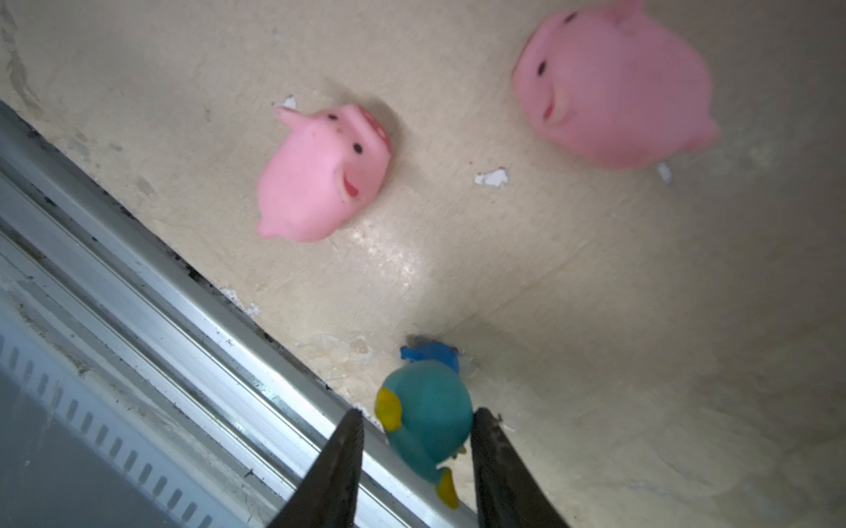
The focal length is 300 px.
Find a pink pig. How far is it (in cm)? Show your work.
Pixel: (327, 167)
Edges: (263, 172), (386, 172)
Span in pixels = 386 - 263 = 123 px
True span ≈ 3.8 cm
Depth = focal length * true span / span in pixels = 300 * 3.8 / 123 = 9.3 cm
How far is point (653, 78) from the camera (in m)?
0.068
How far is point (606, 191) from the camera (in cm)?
9.6
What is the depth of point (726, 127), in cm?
8.6
